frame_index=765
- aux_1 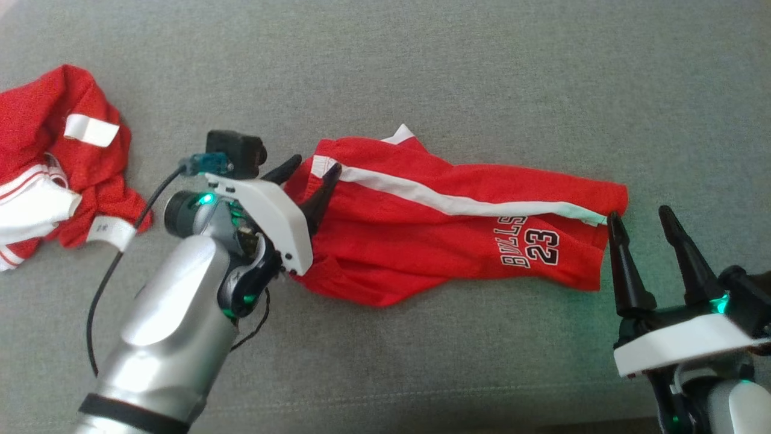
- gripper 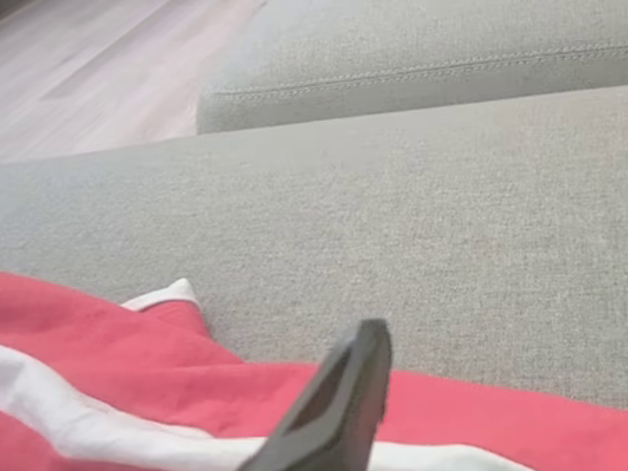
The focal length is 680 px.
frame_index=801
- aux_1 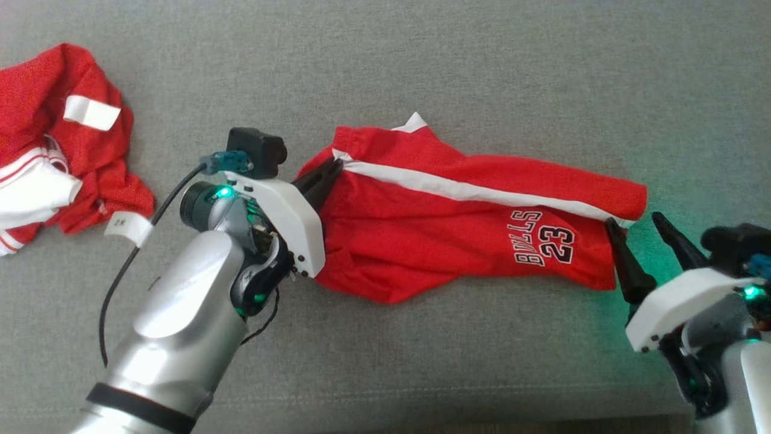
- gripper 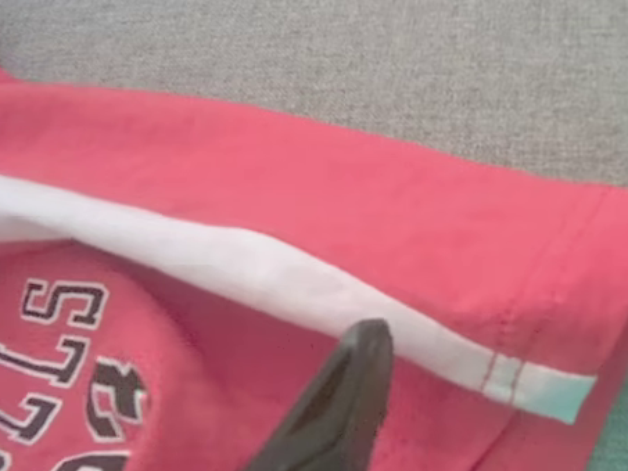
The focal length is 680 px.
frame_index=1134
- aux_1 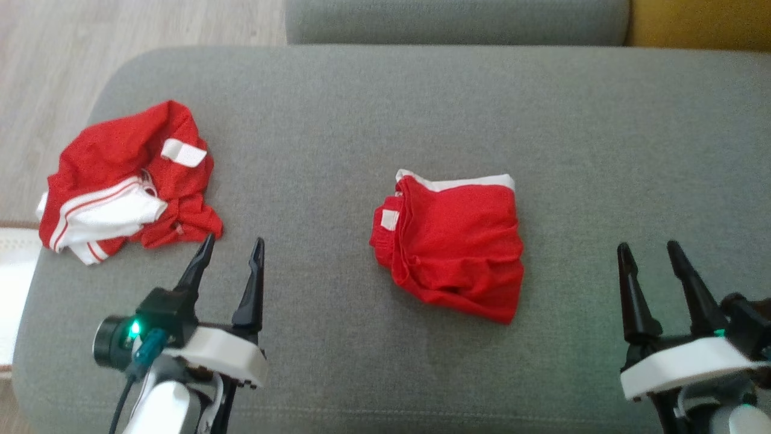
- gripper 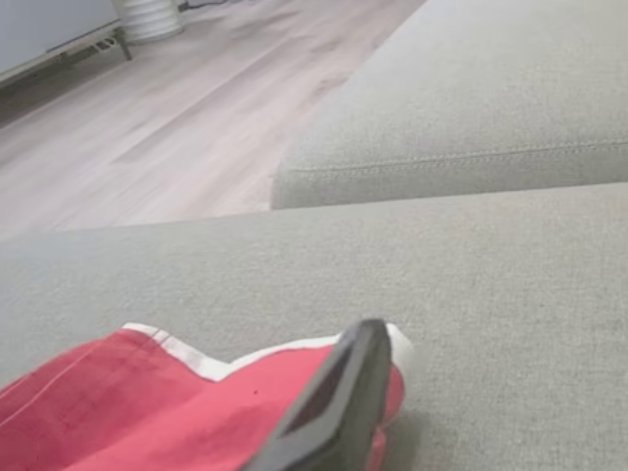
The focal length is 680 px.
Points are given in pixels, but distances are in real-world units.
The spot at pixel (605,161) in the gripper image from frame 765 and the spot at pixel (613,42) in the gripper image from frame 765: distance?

28.6 cm.

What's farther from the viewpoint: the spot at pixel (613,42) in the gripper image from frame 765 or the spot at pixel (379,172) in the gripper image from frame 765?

The spot at pixel (613,42) in the gripper image from frame 765.

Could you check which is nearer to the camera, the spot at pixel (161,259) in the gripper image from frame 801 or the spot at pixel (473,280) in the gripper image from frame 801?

The spot at pixel (473,280) in the gripper image from frame 801.

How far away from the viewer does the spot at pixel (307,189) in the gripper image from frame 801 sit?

14.6 cm.

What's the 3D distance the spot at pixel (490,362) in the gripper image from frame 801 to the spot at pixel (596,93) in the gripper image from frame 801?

8.0 cm.

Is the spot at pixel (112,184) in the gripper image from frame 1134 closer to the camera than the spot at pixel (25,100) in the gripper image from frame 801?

No.

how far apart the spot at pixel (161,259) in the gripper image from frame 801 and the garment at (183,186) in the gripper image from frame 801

2.7 cm.

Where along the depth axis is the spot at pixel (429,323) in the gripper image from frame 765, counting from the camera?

26.6 cm.

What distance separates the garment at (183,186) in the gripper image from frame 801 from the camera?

15.7 cm.

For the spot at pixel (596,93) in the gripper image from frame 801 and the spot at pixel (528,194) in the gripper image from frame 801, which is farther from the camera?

The spot at pixel (596,93) in the gripper image from frame 801.

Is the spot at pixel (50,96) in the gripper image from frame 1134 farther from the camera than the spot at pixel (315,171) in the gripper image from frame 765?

Yes.

